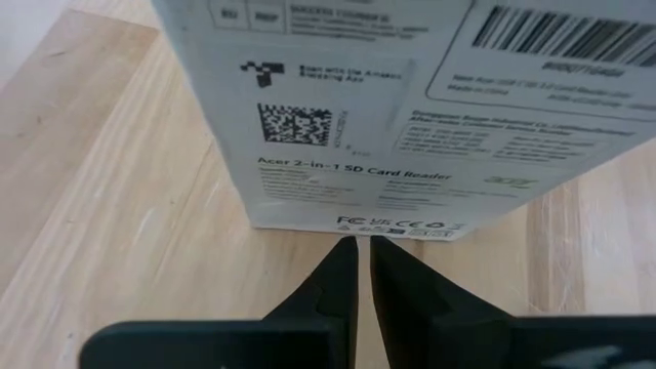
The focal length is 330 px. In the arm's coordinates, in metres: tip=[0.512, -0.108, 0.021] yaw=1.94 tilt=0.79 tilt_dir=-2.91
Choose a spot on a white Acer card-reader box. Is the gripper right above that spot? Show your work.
White Acer card-reader box: pixel (411, 122)
Spot straight below the gripper: (350, 259)
Offset right in the picture ~ -0.003 m
Offset up in the picture ~ 0.008 m
Picture right, in the arm's axes = (cos(yaw), sin(yaw)) = (cos(1.94), sin(1.94)) = (-0.361, 0.933)
Picture up, in the arm's axes = (-sin(yaw), cos(yaw)) = (-0.933, -0.361)
Move = offset right * picture right + offset up * picture up = -0.003 * (-0.361, 0.933) + 0.008 * (-0.933, -0.361) = (-0.006, -0.006) m
Target = tip + move = (0.512, -0.108) + (-0.006, -0.006) = (0.506, -0.114) m
Length of the move = sqrt((-0.006)**2 + (-0.006)**2) = 0.008 m
Lined up (within 0.02 m)? 0.008 < 0.02, so yes
